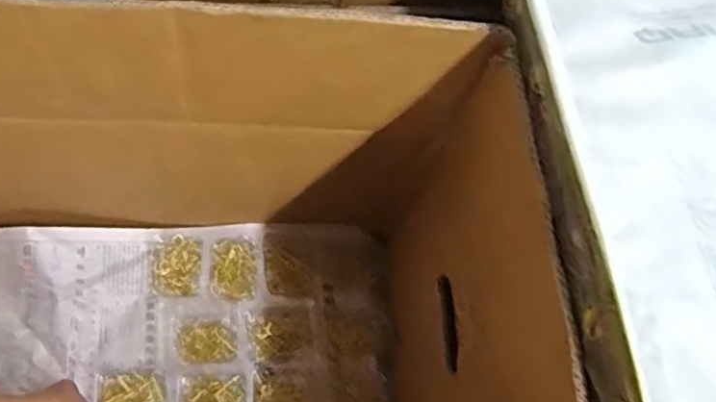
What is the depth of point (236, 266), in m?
0.726
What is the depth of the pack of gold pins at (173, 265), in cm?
73.1
